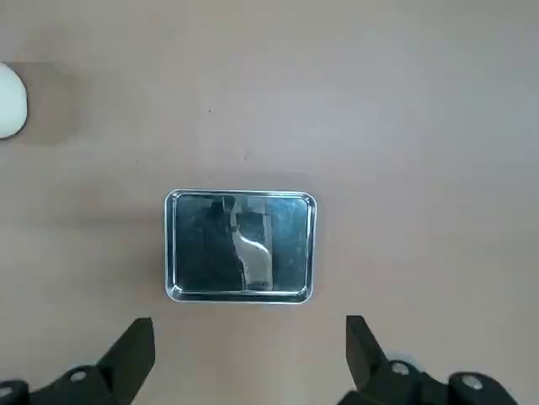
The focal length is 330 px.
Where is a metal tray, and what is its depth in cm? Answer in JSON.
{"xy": [238, 246], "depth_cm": 58.9}
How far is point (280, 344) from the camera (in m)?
0.618
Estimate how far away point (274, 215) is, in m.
0.582
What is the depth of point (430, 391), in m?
0.093
